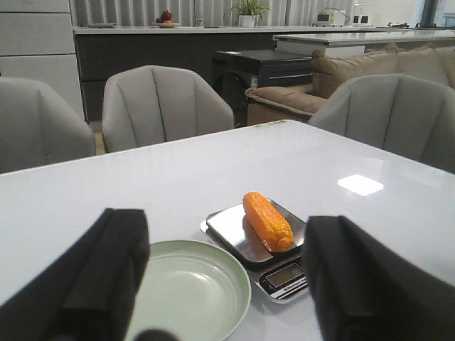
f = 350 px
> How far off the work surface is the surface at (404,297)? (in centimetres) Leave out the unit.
29.9
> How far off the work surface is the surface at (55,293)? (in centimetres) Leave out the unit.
29.7
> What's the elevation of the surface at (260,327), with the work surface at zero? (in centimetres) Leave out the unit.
0.0
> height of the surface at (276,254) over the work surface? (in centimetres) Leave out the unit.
3.7
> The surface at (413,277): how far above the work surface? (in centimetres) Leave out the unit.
30.0
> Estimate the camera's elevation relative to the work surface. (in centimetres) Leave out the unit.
35.2
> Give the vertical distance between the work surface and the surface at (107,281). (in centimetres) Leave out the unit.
29.5
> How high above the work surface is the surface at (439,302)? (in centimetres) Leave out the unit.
30.1
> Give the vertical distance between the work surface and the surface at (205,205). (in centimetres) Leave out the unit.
0.0
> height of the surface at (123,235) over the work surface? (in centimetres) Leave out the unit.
29.4
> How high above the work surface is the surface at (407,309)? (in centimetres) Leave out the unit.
29.8
